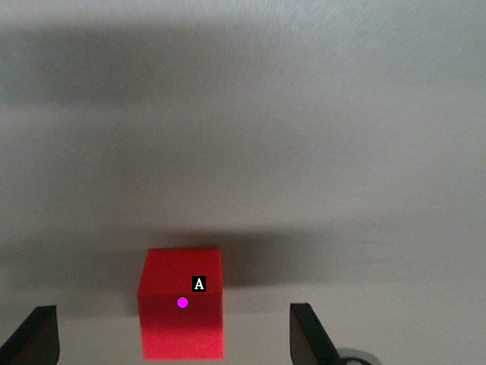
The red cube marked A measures 3.4 centimeters across.
